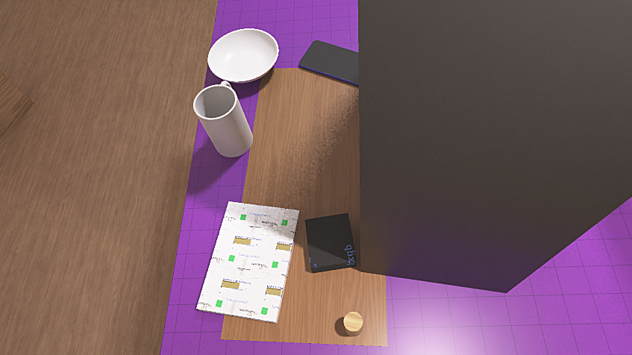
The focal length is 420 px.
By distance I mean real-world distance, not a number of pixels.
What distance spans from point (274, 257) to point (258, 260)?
2.4 centimetres

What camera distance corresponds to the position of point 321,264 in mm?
603

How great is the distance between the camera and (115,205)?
5.807 ft

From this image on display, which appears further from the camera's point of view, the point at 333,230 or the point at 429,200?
the point at 333,230

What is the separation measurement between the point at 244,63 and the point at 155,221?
109.1cm

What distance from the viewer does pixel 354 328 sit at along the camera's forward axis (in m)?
0.540

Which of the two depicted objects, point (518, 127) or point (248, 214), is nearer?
point (518, 127)

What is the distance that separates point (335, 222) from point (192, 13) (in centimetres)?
207.3

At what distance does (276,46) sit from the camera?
818 mm

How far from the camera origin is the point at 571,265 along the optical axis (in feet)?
1.955

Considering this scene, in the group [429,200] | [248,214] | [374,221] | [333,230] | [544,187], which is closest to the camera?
[544,187]

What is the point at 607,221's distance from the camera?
62.1 cm

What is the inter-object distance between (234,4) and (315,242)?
609mm

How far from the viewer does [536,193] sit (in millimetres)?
333

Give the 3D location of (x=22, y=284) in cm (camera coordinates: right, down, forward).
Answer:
(-114.8, 41.8, 163.9)

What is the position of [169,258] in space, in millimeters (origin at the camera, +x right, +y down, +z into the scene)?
(-574, 316, 1631)

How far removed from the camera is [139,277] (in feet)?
5.268

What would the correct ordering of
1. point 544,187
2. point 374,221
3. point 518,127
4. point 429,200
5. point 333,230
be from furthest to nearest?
point 333,230
point 374,221
point 429,200
point 544,187
point 518,127

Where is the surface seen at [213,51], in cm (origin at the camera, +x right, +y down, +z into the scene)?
(-20.4, -25.0, 83.4)

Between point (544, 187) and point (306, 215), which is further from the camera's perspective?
point (306, 215)

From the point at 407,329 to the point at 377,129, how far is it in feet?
1.255

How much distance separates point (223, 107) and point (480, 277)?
19.28 inches

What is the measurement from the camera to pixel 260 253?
63.7 centimetres
